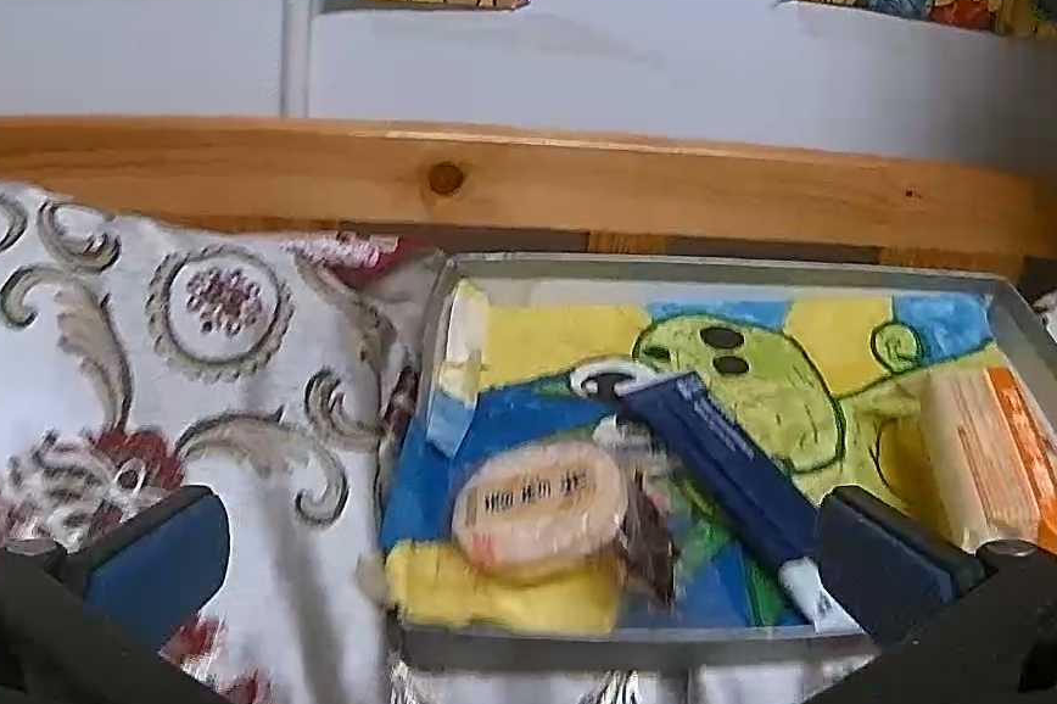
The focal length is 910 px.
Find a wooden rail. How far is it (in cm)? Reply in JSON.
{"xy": [391, 168], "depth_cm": 49.7}
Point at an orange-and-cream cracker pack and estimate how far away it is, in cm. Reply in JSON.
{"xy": [1006, 473], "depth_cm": 35.0}
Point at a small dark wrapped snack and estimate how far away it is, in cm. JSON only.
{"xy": [649, 534], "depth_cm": 36.4}
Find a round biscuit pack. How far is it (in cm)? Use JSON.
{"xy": [540, 512], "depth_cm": 36.1}
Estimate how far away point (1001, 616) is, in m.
0.077
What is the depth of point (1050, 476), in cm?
34.2
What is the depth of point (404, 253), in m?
0.495
